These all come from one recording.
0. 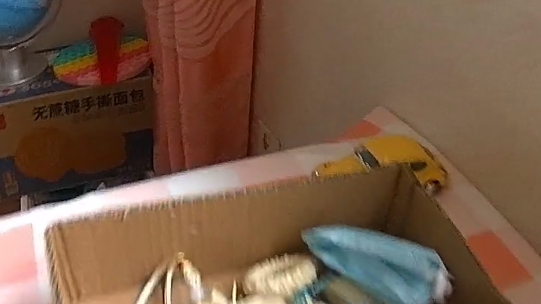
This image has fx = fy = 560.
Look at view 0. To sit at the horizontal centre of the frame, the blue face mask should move left.
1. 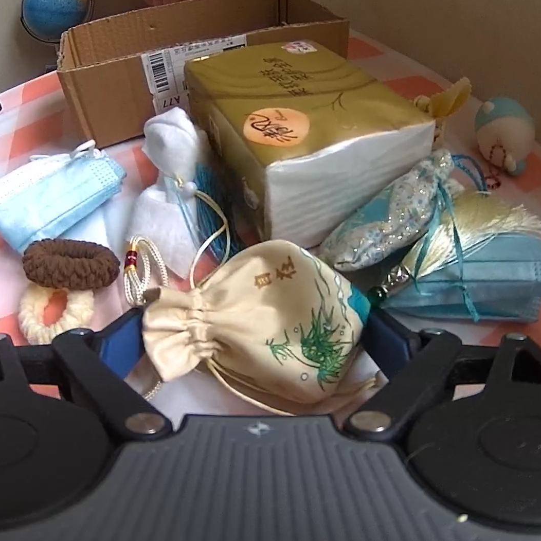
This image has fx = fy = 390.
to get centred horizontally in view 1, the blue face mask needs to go right.
